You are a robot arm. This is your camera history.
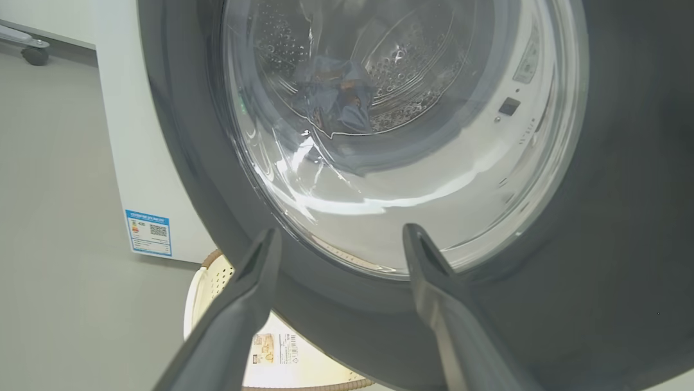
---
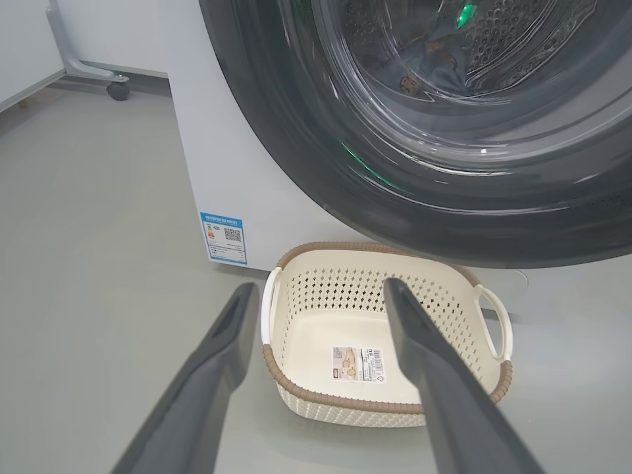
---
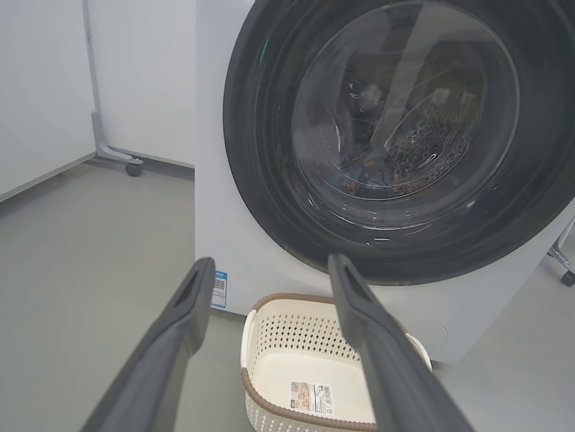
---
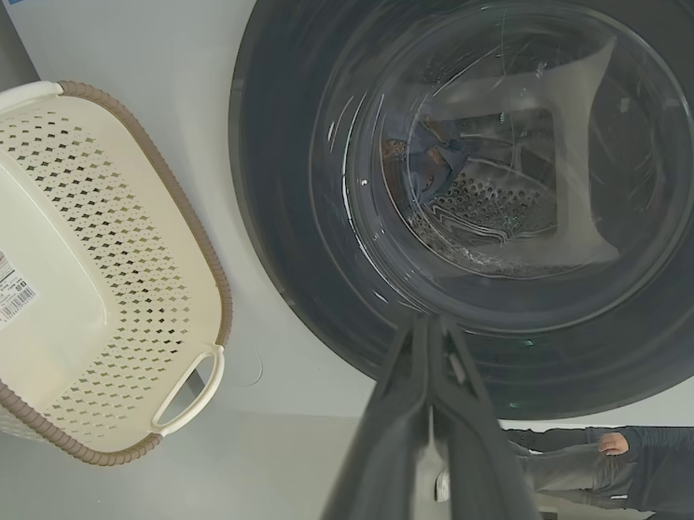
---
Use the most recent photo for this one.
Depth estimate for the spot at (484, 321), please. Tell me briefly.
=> 441 millimetres from the camera.
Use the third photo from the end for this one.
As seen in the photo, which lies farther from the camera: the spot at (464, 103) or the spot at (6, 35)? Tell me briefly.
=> Farther: the spot at (6, 35)
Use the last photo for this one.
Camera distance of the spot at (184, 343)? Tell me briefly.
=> Around 421 millimetres.
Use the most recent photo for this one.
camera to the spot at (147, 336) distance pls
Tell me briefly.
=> About 425 millimetres.
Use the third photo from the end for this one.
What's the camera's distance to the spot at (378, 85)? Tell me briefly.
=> The camera is 364 millimetres from the spot at (378, 85).
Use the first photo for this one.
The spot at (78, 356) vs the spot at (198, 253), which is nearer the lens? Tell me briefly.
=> Looks like the spot at (78, 356).
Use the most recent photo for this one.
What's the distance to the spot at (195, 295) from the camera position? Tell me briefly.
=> Roughly 434 millimetres from the viewpoint.
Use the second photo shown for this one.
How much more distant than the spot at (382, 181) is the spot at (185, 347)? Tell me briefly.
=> The gap is 78 millimetres.
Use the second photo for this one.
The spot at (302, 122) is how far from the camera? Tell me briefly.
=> Depth: 336 millimetres.
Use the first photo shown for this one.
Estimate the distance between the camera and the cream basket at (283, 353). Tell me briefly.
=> Its depth is about 482 millimetres.
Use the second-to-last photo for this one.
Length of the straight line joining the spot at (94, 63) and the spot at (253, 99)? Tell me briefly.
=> That's roughly 915 millimetres.
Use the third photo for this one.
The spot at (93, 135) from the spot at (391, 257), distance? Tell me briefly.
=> They're about 1125 millimetres apart.
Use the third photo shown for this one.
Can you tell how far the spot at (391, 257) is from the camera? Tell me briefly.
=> About 481 millimetres from the camera.
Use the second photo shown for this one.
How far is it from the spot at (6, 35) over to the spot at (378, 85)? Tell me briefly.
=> My estimate is 937 millimetres.
